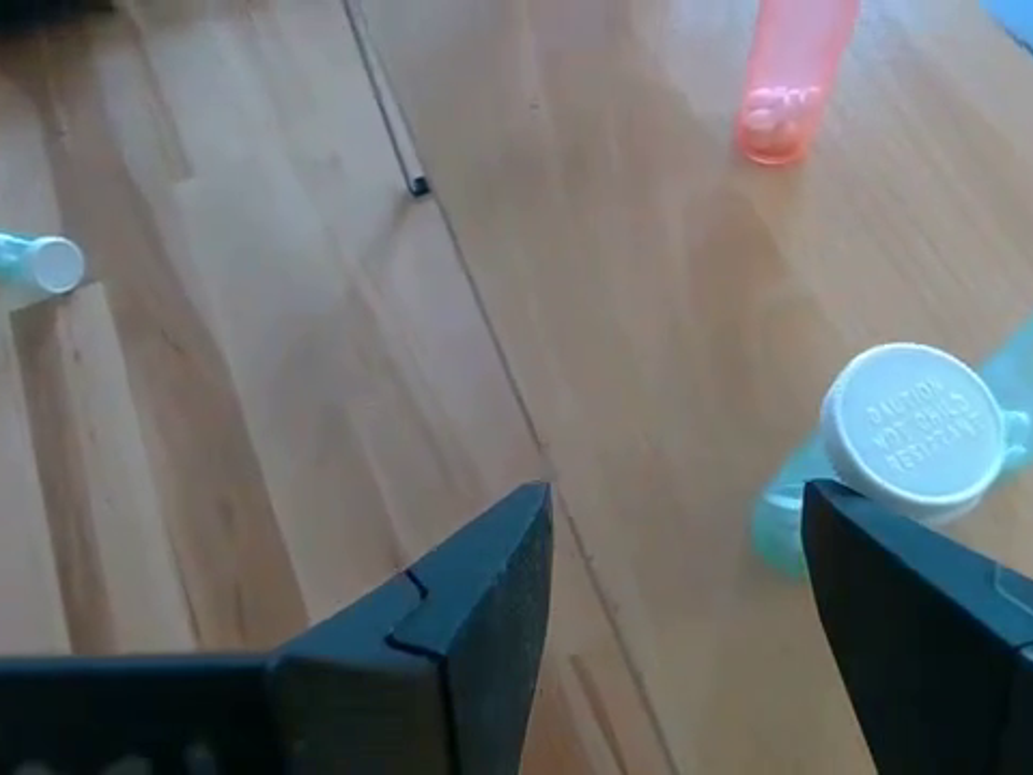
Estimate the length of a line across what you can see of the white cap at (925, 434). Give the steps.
Actual size ~ 2.6 cm
Endpoints: (832, 387), (997, 470)
Size in pixels = sqrt((997 - 832)**2 + (470 - 387)**2) = 185 px
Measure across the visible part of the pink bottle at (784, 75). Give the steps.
Actual size ~ 2.3 cm
Endpoints: (748, 67), (832, 87)
Size in pixels = sqrt((832 - 748)**2 + (87 - 67)**2) = 86 px
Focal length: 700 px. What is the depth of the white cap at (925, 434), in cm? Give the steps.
Distance from the camera = focal length * actual size / size in pixels = 700 * 2.6 / 185 = 9.8 cm
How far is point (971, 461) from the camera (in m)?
0.10
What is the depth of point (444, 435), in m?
0.32
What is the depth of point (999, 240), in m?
0.19
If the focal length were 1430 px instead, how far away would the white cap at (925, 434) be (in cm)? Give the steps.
Distance from the camera = focal length * actual size / size in pixels = 1430 * 2.6 / 185 = 20.1 cm
